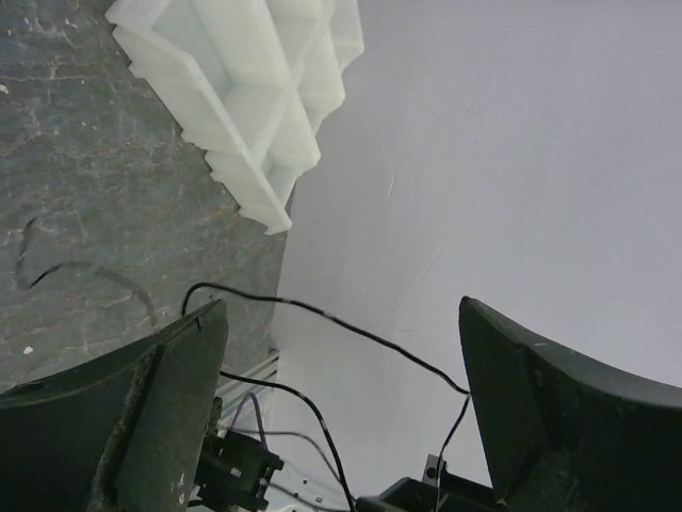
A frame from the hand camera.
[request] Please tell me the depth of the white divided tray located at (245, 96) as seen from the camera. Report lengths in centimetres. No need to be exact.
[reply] 50
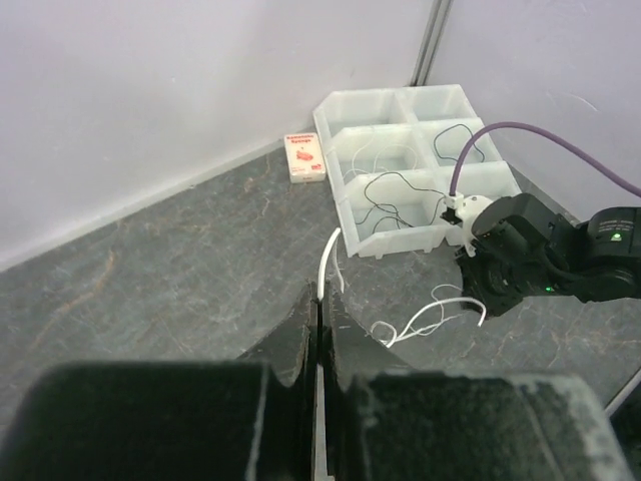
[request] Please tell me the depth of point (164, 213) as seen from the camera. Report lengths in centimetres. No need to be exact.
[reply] 70
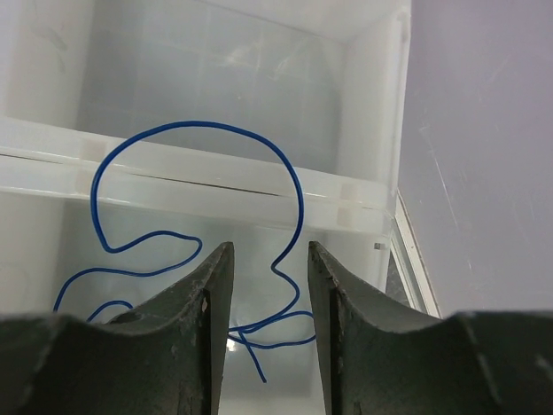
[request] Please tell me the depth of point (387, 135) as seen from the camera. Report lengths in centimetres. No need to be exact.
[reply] 18
